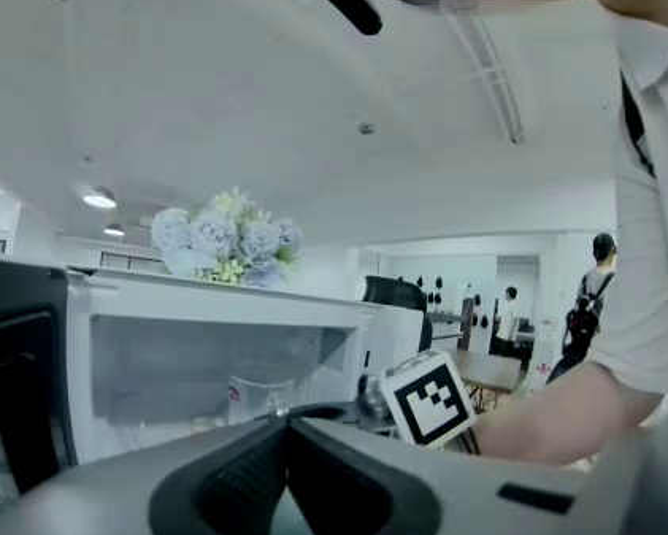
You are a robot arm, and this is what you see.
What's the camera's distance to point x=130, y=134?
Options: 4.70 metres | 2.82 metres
2.82 metres
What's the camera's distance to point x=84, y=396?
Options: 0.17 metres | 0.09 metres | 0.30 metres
0.09 metres
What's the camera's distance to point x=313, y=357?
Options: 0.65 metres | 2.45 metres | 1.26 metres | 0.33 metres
0.33 metres
